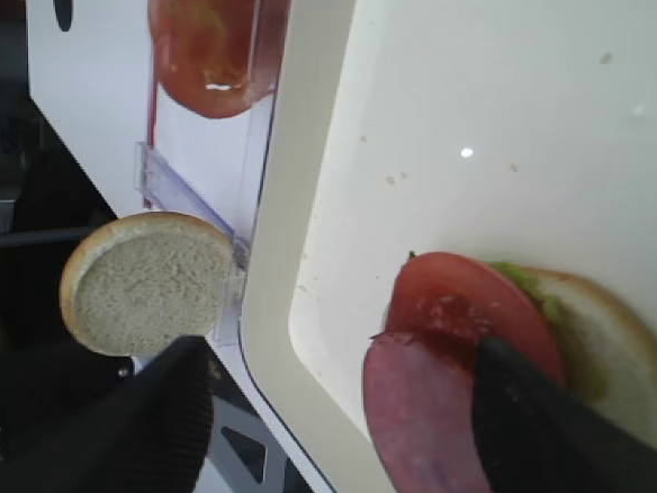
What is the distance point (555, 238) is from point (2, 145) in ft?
10.925

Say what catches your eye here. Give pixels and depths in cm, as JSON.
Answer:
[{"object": "patty", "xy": [424, 426], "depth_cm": 15.6}, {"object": "tomato slice", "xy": [464, 302], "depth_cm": 15.2}]

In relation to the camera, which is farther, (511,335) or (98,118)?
(98,118)

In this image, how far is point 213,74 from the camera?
234 mm

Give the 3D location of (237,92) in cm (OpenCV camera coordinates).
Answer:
(-4.1, -6.9, 24.6)

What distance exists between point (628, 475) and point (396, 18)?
0.552ft

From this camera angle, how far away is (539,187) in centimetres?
16.2

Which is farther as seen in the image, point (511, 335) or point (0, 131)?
point (0, 131)

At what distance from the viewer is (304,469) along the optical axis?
0.305 metres

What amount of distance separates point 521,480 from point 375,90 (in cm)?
15.3

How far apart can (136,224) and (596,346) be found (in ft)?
0.682

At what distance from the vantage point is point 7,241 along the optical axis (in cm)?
99.2

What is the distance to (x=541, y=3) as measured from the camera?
0.152 meters

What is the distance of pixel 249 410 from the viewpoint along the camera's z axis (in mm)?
448

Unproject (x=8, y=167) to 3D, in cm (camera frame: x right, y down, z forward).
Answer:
(-171.0, -42.6, 299.5)

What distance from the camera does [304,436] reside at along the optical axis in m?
0.253

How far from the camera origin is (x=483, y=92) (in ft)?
0.564
